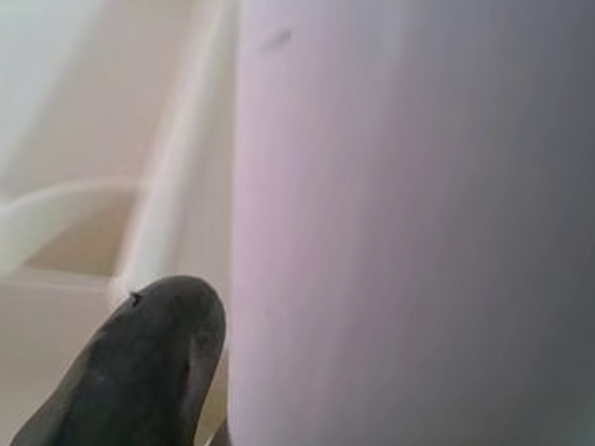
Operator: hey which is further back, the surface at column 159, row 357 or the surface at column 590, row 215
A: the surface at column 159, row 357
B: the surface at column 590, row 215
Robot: A
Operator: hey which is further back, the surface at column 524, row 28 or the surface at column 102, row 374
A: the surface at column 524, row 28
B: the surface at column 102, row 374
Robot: B
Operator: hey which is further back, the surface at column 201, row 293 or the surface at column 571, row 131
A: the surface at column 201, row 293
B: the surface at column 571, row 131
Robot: A
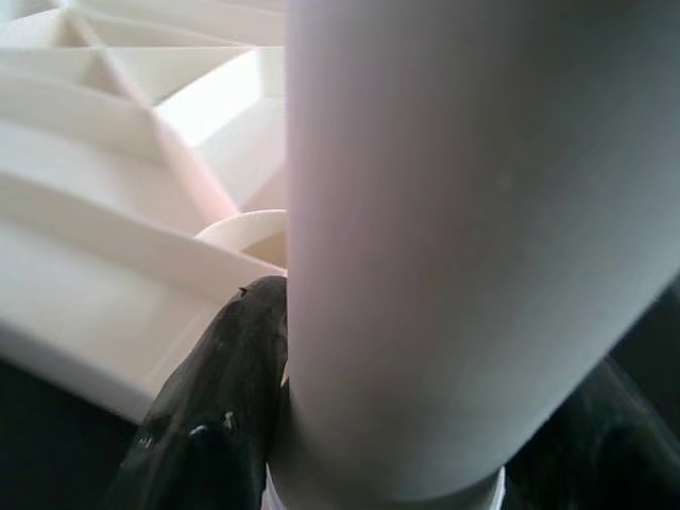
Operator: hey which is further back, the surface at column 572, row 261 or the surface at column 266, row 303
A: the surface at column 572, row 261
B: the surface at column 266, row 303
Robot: B
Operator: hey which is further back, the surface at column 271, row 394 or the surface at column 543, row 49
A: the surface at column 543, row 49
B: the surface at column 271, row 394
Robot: B
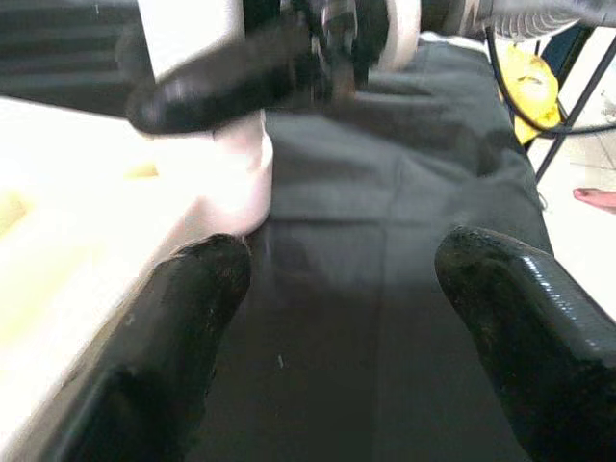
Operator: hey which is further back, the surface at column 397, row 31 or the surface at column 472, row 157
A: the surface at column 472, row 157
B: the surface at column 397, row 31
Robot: A
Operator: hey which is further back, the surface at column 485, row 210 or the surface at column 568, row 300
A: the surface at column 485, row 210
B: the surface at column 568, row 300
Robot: A
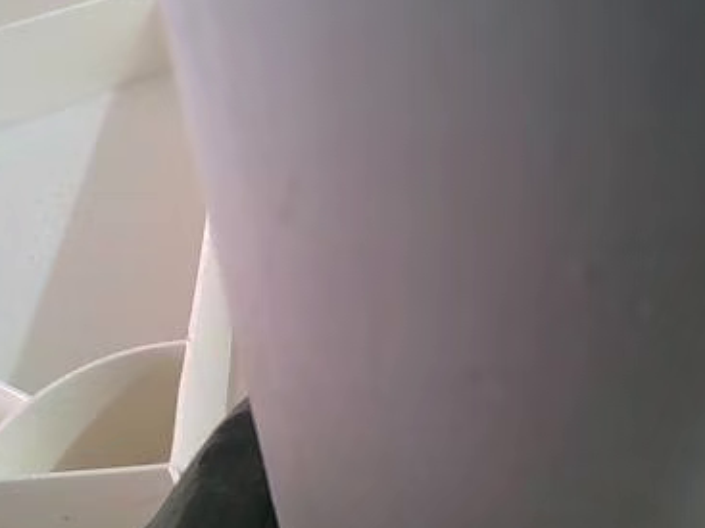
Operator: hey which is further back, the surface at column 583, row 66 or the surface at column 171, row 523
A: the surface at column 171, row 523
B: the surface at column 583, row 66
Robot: A
